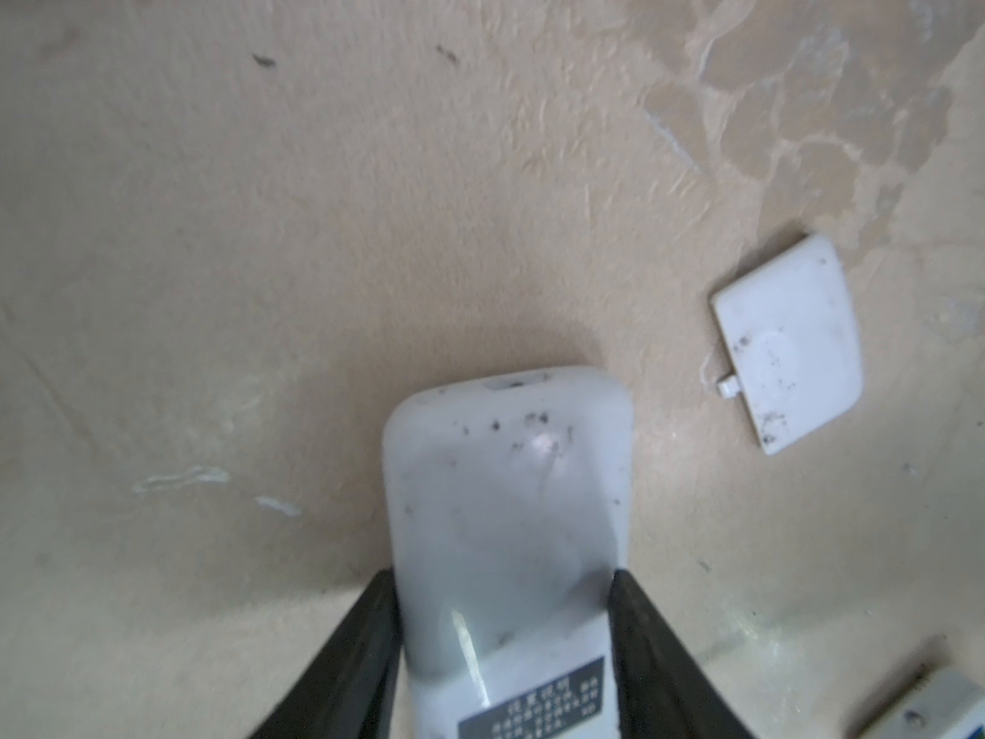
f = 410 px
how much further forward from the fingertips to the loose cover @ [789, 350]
About 34 millimetres.
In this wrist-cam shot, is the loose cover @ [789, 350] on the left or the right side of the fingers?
Right.
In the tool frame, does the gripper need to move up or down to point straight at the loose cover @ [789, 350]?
Up.
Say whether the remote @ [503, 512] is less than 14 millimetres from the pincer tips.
No.
